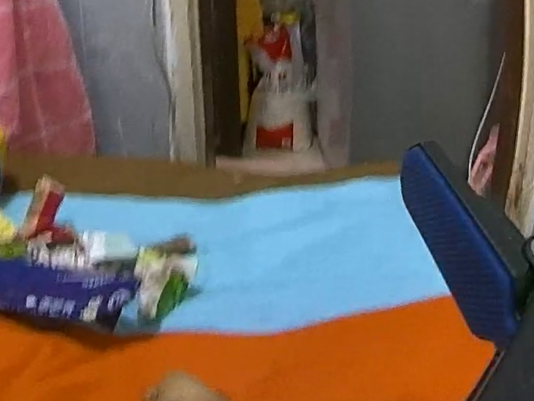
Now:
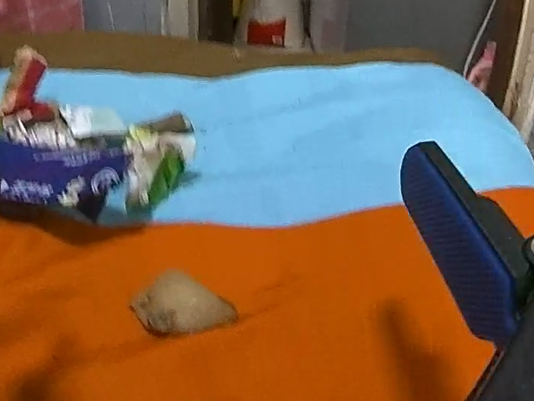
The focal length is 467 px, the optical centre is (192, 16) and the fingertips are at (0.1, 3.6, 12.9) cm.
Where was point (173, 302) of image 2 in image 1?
[177, 394]
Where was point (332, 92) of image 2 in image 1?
[323, 209]
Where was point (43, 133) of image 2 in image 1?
[63, 255]
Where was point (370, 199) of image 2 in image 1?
[353, 306]
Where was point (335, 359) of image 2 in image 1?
out of view
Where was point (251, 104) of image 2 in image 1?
[249, 224]
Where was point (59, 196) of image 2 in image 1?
[80, 312]
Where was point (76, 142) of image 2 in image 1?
[93, 265]
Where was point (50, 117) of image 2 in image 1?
[69, 240]
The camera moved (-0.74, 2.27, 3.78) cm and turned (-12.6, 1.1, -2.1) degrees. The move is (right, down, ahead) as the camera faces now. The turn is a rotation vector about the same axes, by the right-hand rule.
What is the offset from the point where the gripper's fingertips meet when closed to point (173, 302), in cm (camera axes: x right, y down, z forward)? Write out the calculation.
Match in image 1: (177, 394)
Lens distortion: too large to triangulate
Estimated depth ≈ 13.9 cm
Right of the camera ≈ -0.7 cm
Down from the camera ≈ 9.9 cm
From the fingertips = (right, down, depth) - fingertips = (-0.7, 9.9, 13.9) - (0.1, 3.6, 12.9) = (-0.8, 6.3, 1.0) cm
Is that point where the fingertips would close? no
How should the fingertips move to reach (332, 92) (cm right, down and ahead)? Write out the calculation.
Match in image 1: (323, 209)
Lens distortion: too large to triangulate
Estimated depth ≈ 28.7 cm
Right of the camera ≈ 8.9 cm
Down from the camera ≈ 4.9 cm
From the fingertips = (right, down, depth) - fingertips = (8.9, 4.9, 28.7) - (0.1, 3.6, 12.9) = (8.8, 1.3, 15.8) cm
Is that point where the fingertips would close? no
